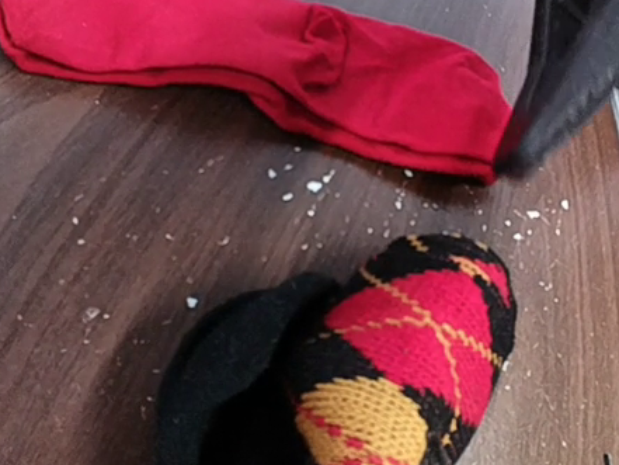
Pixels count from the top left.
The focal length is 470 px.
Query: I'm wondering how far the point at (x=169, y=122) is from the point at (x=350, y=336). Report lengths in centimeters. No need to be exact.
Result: The distance of the point at (x=350, y=336) from the point at (x=169, y=122) is about 10 centimetres.
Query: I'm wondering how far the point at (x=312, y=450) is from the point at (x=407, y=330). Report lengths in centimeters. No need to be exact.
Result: The distance of the point at (x=407, y=330) from the point at (x=312, y=450) is about 3 centimetres.
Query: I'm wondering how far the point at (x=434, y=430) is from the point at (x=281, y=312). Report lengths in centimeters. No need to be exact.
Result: The distance of the point at (x=281, y=312) from the point at (x=434, y=430) is about 5 centimetres.
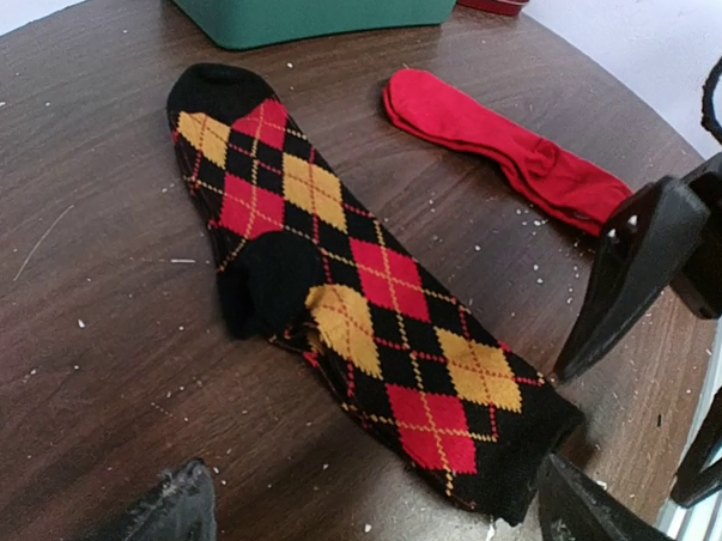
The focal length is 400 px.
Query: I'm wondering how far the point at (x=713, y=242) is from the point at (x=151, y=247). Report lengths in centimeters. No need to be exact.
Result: The distance of the point at (x=151, y=247) from the point at (x=713, y=242) is about 27 centimetres.
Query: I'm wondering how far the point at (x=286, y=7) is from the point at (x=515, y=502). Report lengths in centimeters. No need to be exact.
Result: The distance of the point at (x=515, y=502) from the point at (x=286, y=7) is about 37 centimetres.
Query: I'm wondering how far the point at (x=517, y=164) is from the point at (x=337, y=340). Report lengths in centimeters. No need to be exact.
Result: The distance of the point at (x=337, y=340) from the point at (x=517, y=164) is about 19 centimetres.
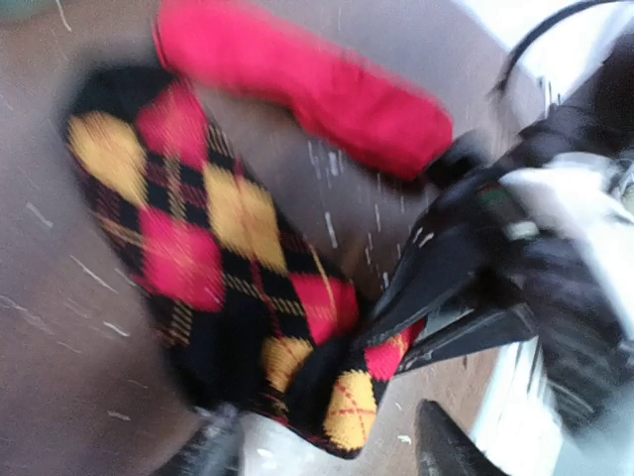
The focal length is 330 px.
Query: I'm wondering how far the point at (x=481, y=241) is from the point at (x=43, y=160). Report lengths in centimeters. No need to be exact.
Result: The distance of the point at (x=43, y=160) from the point at (x=481, y=241) is about 21 centimetres.
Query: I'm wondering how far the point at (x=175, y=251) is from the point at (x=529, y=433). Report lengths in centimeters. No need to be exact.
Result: The distance of the point at (x=529, y=433) from the point at (x=175, y=251) is about 30 centimetres.
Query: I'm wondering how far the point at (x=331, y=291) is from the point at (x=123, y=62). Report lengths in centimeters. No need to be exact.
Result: The distance of the point at (x=123, y=62) from the point at (x=331, y=291) is about 18 centimetres.
